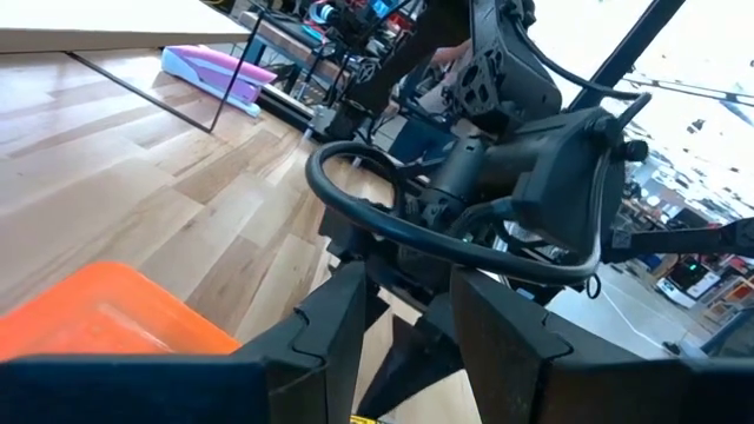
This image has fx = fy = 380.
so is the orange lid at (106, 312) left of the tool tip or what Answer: Yep
